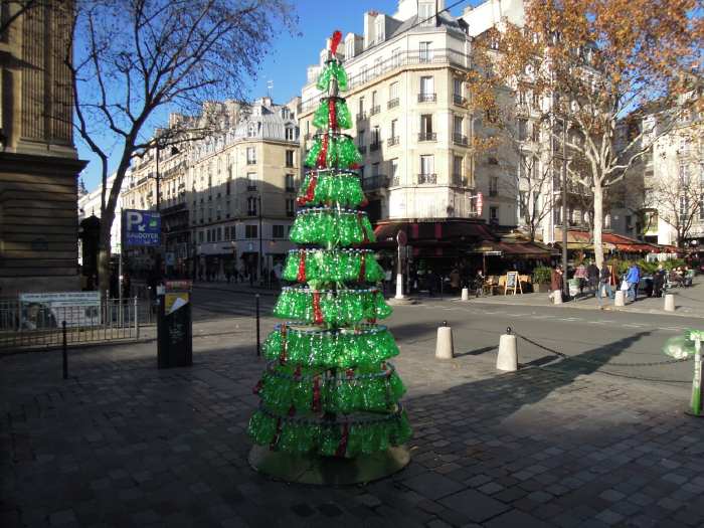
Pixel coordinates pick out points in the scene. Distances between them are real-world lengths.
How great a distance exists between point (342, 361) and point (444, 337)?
19.3ft

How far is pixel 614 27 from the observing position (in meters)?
20.0

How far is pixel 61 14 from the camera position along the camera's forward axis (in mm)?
16094

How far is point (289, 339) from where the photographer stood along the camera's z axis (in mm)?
4539

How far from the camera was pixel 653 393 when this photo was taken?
7.41 metres

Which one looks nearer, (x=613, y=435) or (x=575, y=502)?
(x=575, y=502)

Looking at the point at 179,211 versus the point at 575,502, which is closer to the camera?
the point at 575,502

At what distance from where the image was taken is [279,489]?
4238mm

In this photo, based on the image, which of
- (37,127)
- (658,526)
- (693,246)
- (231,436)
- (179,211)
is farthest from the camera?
(179,211)

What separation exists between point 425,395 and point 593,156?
2230cm

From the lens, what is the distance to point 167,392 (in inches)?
292

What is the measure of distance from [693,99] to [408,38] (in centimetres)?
1976

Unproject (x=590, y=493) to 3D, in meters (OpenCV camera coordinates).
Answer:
(2.00, 1.92, 4.20)

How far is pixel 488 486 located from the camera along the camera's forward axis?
4.32 meters

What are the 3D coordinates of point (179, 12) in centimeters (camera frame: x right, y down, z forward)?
(-567, -826, 1652)

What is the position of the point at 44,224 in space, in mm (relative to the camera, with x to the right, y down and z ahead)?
(-11507, -1469, 18828)

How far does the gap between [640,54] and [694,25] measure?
9.28 feet

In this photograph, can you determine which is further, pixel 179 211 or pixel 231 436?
pixel 179 211

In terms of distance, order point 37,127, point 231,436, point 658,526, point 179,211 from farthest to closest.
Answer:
1. point 179,211
2. point 37,127
3. point 231,436
4. point 658,526

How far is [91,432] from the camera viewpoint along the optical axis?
5.66m

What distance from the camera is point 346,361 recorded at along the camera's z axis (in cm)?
437

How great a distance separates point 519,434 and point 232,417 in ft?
11.1

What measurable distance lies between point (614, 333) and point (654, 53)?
41.7ft
